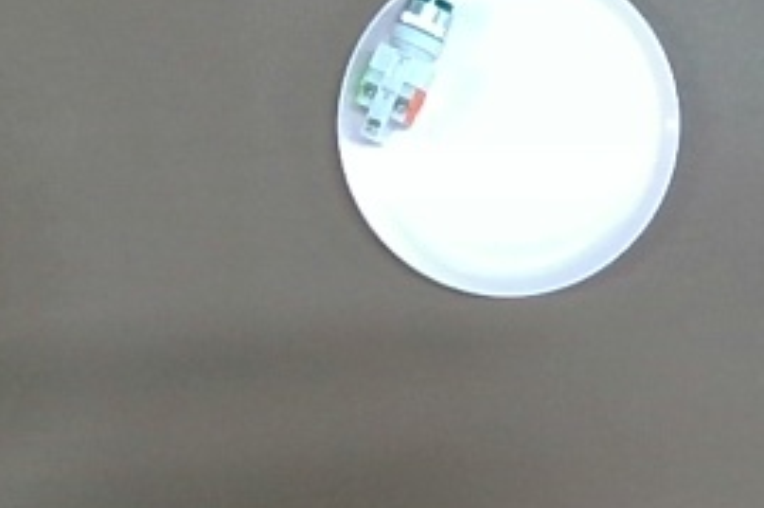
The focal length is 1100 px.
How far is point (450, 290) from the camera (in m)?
0.621
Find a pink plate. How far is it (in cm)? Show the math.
Position in the image: (549, 174)
Edge pixels: (336, 124), (680, 124)
Span in the image = 680 - 336 = 344 px
Real span ≈ 18.6 cm
Depth = focal length * real span / span in the image = 1100 * 18.6 / 344 = 59.5 cm
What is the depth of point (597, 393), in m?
0.625
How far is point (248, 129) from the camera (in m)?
0.613
